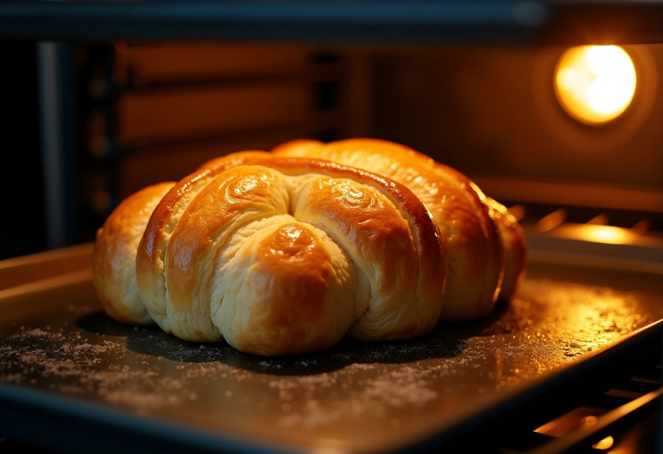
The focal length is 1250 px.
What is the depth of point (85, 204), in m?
0.904
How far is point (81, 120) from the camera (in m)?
0.889
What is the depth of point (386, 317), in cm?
65.3
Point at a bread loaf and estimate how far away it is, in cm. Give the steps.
Pixel: (282, 255)
Opposite edges: (97, 252), (444, 260)
Span in pixels = √((444 − 97)² + (260 − 252)²) = 347 px
Physical span ≈ 18.0 cm
Distance = focal length × physical span ÷ span in pixels = 1250 × 18.0 ÷ 347 = 64.8 cm
